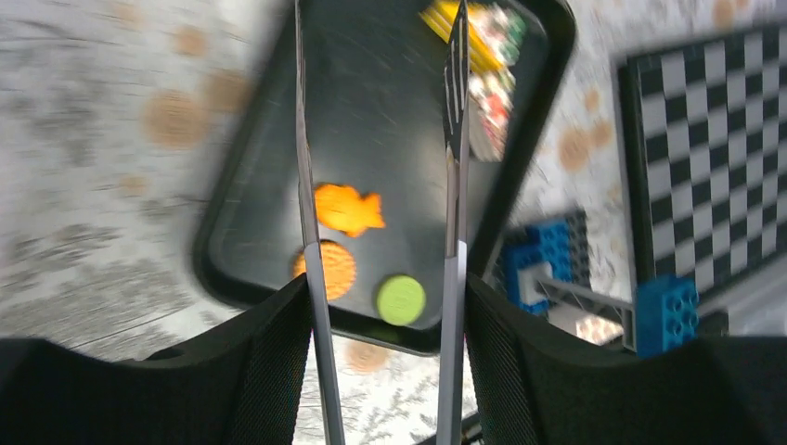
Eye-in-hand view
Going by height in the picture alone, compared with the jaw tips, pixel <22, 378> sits lower.
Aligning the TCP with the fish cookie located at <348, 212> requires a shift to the left.
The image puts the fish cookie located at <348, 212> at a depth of 30.9 centimeters.
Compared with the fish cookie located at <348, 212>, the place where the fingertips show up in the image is lower.
